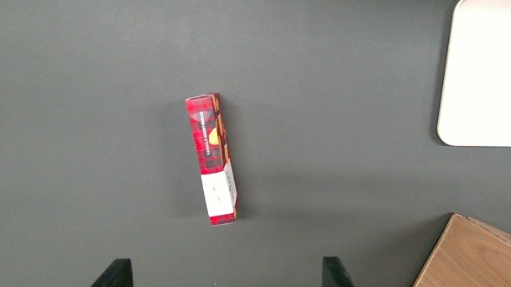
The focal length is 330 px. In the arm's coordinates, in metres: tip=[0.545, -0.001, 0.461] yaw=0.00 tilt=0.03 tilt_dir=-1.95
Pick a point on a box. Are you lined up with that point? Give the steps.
Box: pixel (213, 159)
Where the gripper would land: (243, 135)
Offset right in the picture ≈ -0.047 m
Offset up in the picture ≈ -0.024 m
Picture right, in the arm's axes = (cos(yaw), sin(yaw)) = (cos(0.00), sin(0.00)) = (1.000, 0.000)
Picture up, in the arm's axes = (-sin(yaw), cos(yaw)) = (0.000, 1.000)
Move = offset right × picture right + offset up × picture up = -0.047 × (1.000, 0.000) + (-0.024) × (0.000, 1.000) = (-0.047, -0.024) m
Goal = tip + move = (0.545, -0.001) + (-0.047, -0.024) = (0.498, -0.025) m
Distance to move = √((-0.047)² + (-0.024)²) = 0.053 m
Lined up (within 0.02 m)? 0.053 ≥ 0.02, so no
